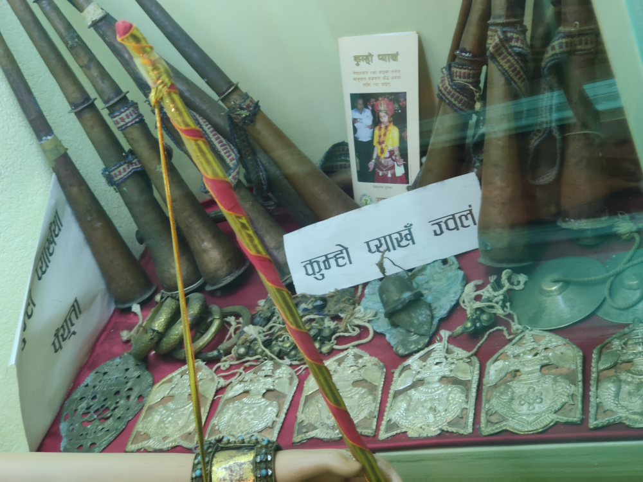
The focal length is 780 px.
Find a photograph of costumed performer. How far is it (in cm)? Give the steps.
Position in the image: (387, 146)
Edges: (384, 97), (389, 183)
Size in the image = √((389 - 384)² + (183 - 97)²) = 86 px
Physical size ≈ 10.6 cm
Distance from the camera = focal length × physical size / size in the image = 780 × 10.6 / 86 = 96.1 cm
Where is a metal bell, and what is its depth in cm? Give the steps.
Position in the image: (405, 304)
Edges: (384, 277), (429, 334)
Size in the image = √((429 - 384)² + (334 - 277)²) = 73 px
Physical size ≈ 8.2 cm
Distance from the camera = focal length × physical size / size in the image = 780 × 8.2 / 73 = 87.6 cm
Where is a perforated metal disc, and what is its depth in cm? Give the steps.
Position in the image: (104, 404)
Edges: (63, 450), (141, 362)
Size in the image = √((141 - 63)² + (450 - 362)²) = 118 px
Physical size ≈ 14.0 cm
Distance from the camera = focal length × physical size / size in the image = 780 × 14.0 / 118 = 92.5 cm
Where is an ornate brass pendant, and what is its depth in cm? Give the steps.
Position in the image: (532, 385)
Edges: (481, 431), (576, 346)
Size in the image = √((576 - 481)² + (431 - 346)²) = 127 px
Physical size ≈ 12.4 cm
Distance from the camera = focal length × physical size / size in the image = 780 × 12.4 / 127 = 76.2 cm
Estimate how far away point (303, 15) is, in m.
0.921
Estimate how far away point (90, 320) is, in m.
1.024
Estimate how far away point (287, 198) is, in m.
1.007
